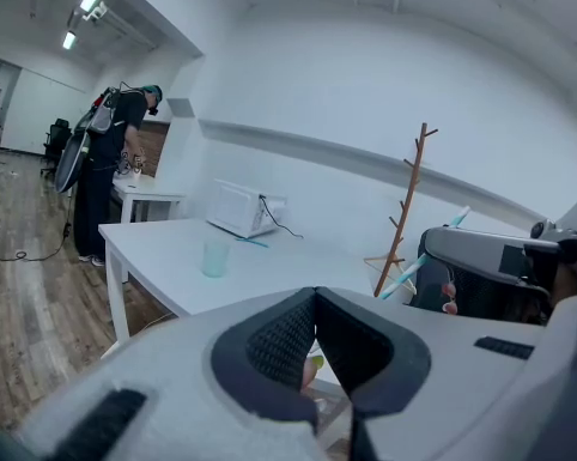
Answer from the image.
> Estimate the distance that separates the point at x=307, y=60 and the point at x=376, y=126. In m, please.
About 0.858 m apart.
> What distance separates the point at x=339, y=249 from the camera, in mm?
1275 mm or so.
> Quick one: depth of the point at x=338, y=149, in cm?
Close to 123.4 cm.
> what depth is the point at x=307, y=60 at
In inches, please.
The camera is 43.7 in from the point at x=307, y=60.
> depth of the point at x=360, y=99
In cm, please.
It's about 103.5 cm away.
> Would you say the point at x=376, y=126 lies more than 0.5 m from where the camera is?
yes
